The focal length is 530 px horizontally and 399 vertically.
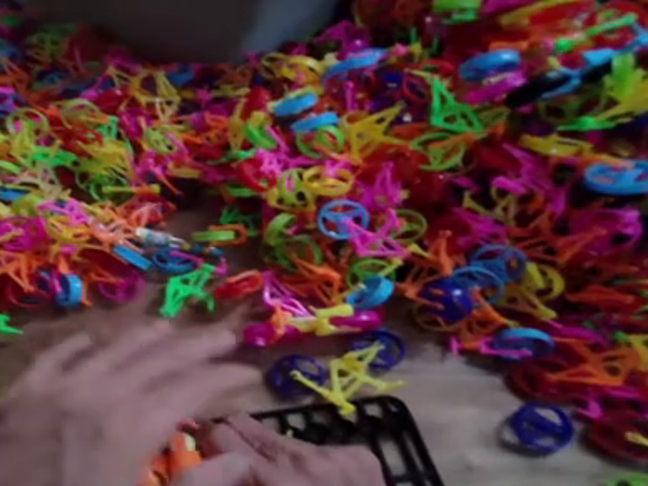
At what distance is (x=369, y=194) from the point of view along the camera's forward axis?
342 millimetres

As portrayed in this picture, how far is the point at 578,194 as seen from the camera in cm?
33.6

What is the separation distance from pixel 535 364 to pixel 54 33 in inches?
21.18

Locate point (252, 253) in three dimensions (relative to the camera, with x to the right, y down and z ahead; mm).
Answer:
(-50, 9, 359)

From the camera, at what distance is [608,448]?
323mm

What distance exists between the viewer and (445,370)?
1.133ft

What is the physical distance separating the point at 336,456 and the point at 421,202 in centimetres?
22.0

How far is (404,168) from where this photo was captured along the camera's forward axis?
0.353 meters

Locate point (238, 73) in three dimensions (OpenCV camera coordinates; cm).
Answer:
(-7.8, -20.3, 47.2)

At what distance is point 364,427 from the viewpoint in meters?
0.308

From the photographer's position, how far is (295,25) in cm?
46.8

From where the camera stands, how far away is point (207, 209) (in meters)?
0.389

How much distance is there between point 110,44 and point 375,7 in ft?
0.800

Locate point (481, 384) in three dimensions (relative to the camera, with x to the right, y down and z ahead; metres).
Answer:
(0.087, 0.111, 0.344)

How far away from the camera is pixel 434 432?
31.4 cm
